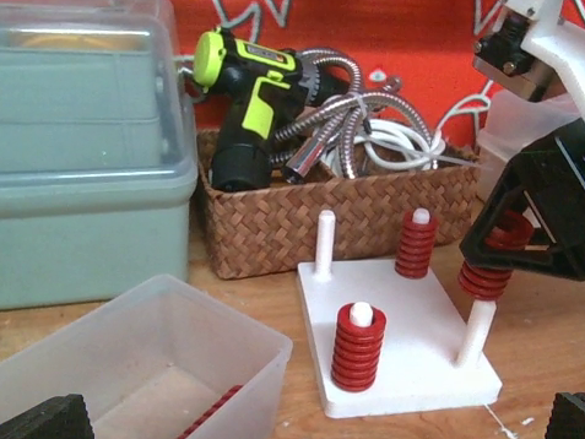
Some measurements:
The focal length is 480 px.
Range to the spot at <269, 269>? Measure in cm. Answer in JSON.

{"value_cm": 42.5}

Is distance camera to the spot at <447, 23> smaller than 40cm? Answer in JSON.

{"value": false}

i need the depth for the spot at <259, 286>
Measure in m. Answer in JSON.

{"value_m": 0.422}

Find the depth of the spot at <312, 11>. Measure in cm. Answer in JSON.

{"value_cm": 54.2}

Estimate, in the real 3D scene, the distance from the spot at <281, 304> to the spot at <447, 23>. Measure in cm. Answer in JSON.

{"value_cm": 39.7}

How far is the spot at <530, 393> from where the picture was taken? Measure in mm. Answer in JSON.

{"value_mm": 319}

